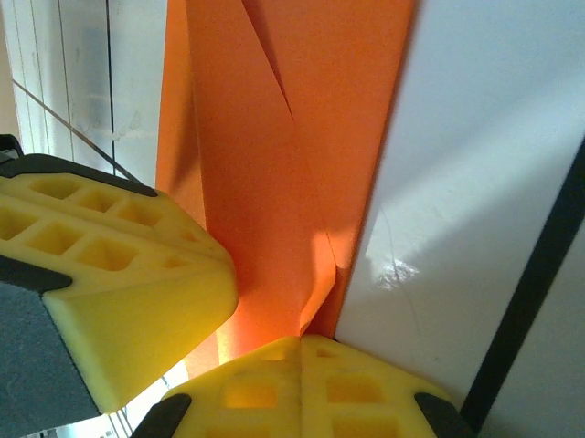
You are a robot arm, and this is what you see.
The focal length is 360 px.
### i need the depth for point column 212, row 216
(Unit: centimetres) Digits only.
11.1

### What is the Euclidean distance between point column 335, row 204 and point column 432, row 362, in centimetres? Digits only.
3.7

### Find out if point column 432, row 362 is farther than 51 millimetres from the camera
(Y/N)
Y

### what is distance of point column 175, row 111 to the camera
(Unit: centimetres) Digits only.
13.2

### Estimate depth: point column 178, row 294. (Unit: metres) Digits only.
0.081

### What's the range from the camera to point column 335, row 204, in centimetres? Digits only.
8.0

